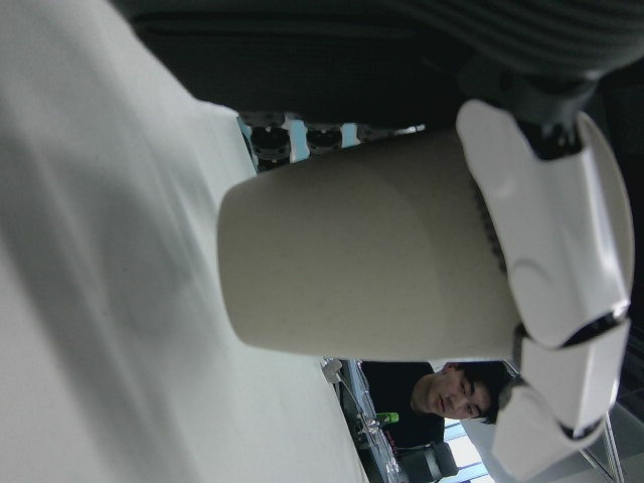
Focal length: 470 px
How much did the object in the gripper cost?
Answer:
I can't tell its price from a photo.
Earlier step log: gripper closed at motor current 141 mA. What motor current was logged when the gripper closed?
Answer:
141 mA
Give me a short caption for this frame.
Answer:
A robot hand holds a pale cup over a white surface, with a person in the background.
What depth does the camera see the tan cup at [373, 251] at? No need to be exact.
Answer:
106 mm
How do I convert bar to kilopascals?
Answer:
Multiply the value in bar by 100 to get kilopascals.
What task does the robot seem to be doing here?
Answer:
Grasping a cup
